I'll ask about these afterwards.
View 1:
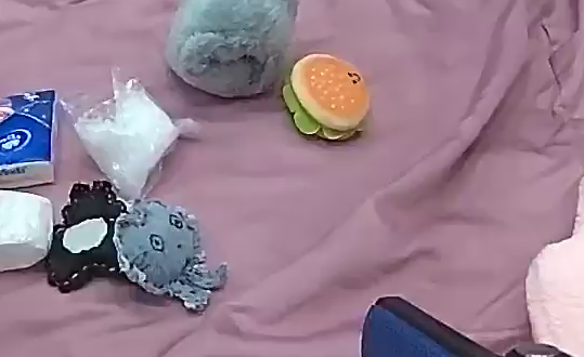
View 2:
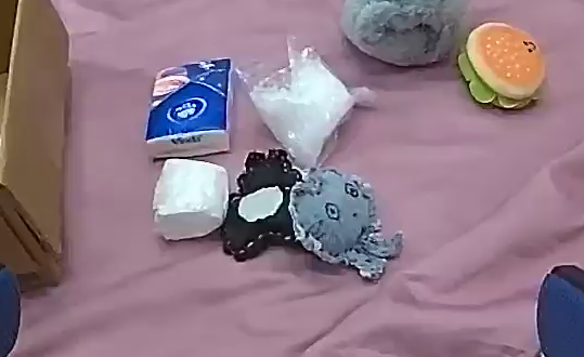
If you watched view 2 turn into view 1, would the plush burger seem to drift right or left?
Left.
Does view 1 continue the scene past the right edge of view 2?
Yes.
